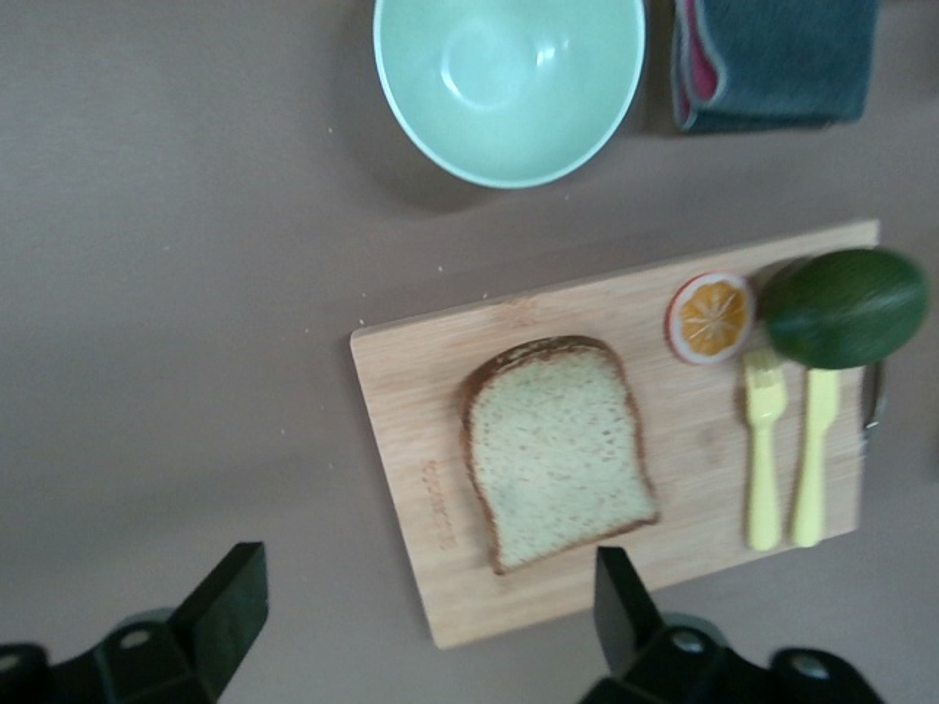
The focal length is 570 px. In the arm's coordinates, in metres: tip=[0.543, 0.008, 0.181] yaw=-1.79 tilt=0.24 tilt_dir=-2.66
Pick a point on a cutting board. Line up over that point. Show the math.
Cutting board: at (413, 363)
Spot straight below the gripper: (403, 371)
Gap right in the picture ≈ 0.005 m
Gap up in the picture ≈ 0.005 m
Picture right, in the arm's axes = (cos(yaw), sin(yaw)) = (cos(-1.79), sin(-1.79)) = (-0.217, -0.976)
Picture up, in the arm's axes = (-sin(yaw), cos(yaw)) = (0.976, -0.217)
Move = gap right × picture right + gap up × picture up = 0.005 × (-0.217, -0.976) + 0.005 × (0.976, -0.217) = (0.004, -0.006) m
Goal = tip + move = (0.543, 0.008) + (0.004, -0.006) = (0.547, 0.002) m
Distance to move = √(0.004² + (-0.006)²) = 0.007 m
Lined up to begin with (within 0.02 m)? 0.007 < 0.02, so yes
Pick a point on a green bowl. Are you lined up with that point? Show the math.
Green bowl: at (509, 91)
Spot straight below the gripper: (403, 371)
Gap right in the picture ≈ 0.061 m
Gap up in the picture ≈ 0.149 m
Picture right, in the arm's axes = (cos(yaw), sin(yaw)) = (cos(-1.79), sin(-1.79)) = (-0.217, -0.976)
Picture up, in the arm's axes = (-sin(yaw), cos(yaw)) = (0.976, -0.217)
Move = gap right × picture right + gap up × picture up = 0.061 × (-0.217, -0.976) + 0.149 × (0.976, -0.217) = (0.132, -0.092) m
Goal = tip + move = (0.543, 0.008) + (0.132, -0.092) = (0.675, -0.084) m
Distance to move = √(0.132² + (-0.092)²) = 0.161 m
Lined up (within 0.02 m)? 0.161 ≥ 0.02, so no
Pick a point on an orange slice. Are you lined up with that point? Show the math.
Orange slice: at (712, 311)
Spot straight below the gripper: (403, 371)
Gap right in the picture ≈ 0.187 m
Gap up in the picture ≈ 0.027 m
Picture right, in the arm's axes = (cos(yaw), sin(yaw)) = (cos(-1.79), sin(-1.79)) = (-0.217, -0.976)
Picture up, in the arm's axes = (-sin(yaw), cos(yaw)) = (0.976, -0.217)
Move = gap right × picture right + gap up × picture up = 0.187 × (-0.217, -0.976) + 0.027 × (0.976, -0.217) = (-0.014, -0.188) m
Goal = tip + move = (0.543, 0.008) + (-0.014, -0.188) = (0.529, -0.180) m
Distance to move = √((-0.014)² + (-0.188)²) = 0.189 m
Lined up (within 0.02 m)? 0.189 ≥ 0.02, so no
